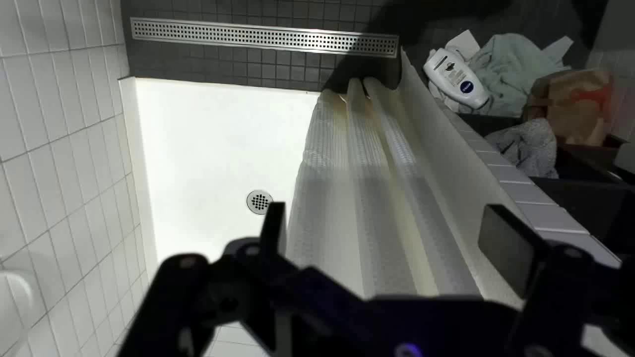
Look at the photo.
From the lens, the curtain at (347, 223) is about 38.4 cm away.
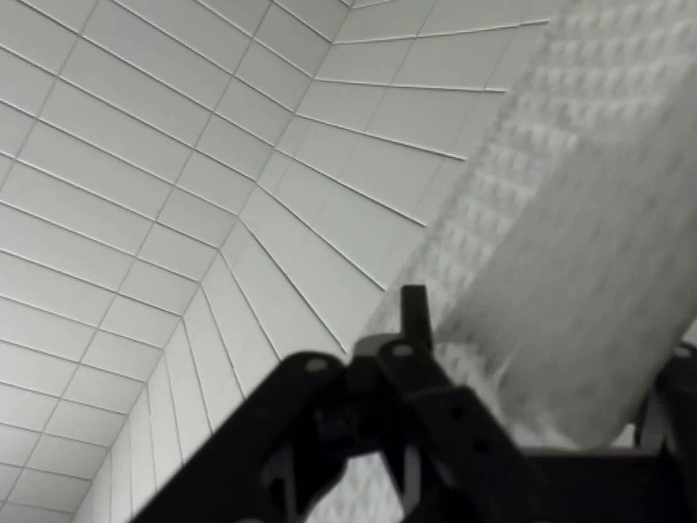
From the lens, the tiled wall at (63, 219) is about 95.7 cm away.
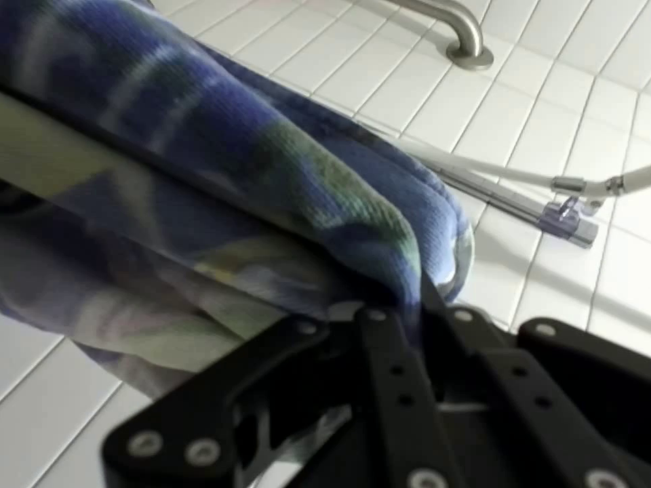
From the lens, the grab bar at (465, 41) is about 89.8 cm away.
